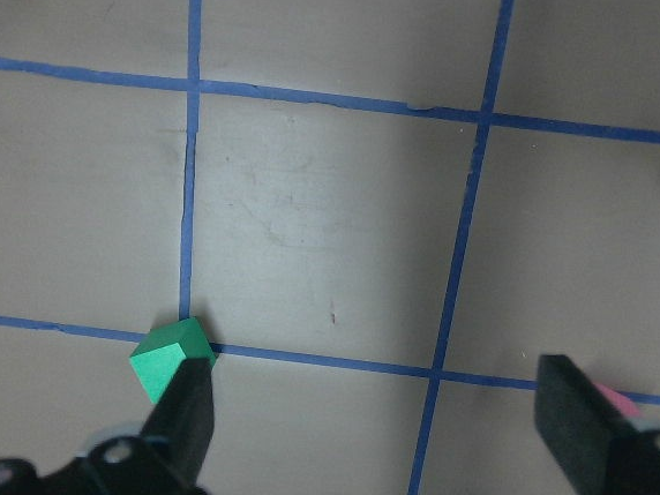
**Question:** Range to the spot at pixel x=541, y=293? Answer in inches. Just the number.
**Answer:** 18.8

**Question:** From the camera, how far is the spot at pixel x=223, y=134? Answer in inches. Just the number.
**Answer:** 17.7

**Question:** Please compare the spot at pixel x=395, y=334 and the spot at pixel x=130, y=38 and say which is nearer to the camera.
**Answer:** spot at pixel x=130, y=38

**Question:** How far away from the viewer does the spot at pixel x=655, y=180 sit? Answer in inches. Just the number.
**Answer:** 17.4

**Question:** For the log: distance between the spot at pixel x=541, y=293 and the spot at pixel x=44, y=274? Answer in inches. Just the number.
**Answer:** 17.7

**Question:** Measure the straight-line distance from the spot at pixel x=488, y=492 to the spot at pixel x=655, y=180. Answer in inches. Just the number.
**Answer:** 13.3

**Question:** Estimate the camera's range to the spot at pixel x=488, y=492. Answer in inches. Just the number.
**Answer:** 21.5

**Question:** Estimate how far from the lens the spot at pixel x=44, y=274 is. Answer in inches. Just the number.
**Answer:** 19.5

